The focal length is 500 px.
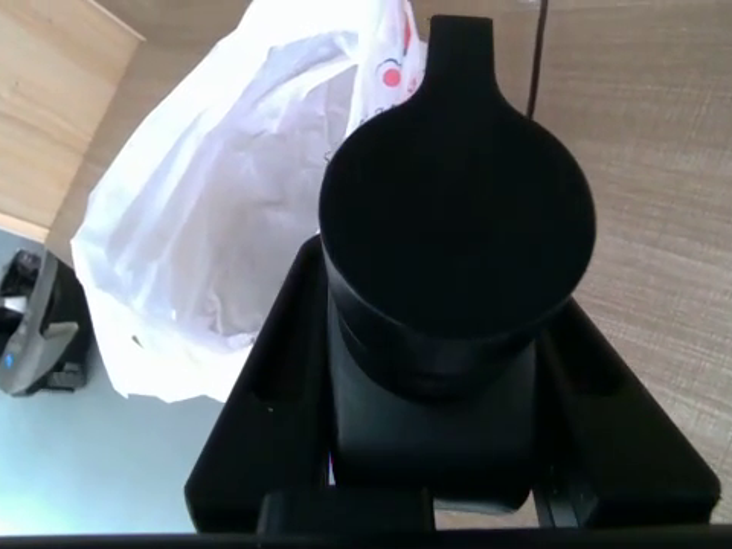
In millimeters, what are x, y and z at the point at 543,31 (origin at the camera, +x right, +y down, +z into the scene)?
(133, -183, 372)

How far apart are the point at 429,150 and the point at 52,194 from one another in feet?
2.53

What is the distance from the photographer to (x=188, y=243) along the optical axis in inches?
18.13

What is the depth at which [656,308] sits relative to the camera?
283mm

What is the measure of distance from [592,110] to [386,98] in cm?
13.9

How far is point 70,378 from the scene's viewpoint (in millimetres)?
1932

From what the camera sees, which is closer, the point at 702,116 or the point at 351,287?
the point at 351,287

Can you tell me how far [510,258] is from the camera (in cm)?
6.4

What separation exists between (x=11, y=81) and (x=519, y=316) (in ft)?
2.53

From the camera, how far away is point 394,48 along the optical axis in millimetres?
347

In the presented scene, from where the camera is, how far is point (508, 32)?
1.279 ft

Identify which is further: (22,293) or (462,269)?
(22,293)

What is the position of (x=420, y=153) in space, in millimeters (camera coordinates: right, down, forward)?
(8, -17, 70)

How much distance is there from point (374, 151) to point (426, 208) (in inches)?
0.44

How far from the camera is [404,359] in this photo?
0.227 feet

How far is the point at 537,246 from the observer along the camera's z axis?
0.06 meters

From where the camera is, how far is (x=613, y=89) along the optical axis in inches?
12.97

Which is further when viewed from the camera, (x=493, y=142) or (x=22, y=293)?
(x=22, y=293)

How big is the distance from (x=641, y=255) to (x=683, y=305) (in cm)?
3.7

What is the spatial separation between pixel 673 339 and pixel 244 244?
1.131ft

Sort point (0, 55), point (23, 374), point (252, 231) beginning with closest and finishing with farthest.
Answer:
point (252, 231) < point (0, 55) < point (23, 374)

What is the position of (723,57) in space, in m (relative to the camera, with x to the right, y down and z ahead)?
(0.215, -0.131, 0.296)

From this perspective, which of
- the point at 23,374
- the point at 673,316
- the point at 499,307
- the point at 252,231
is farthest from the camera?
the point at 23,374
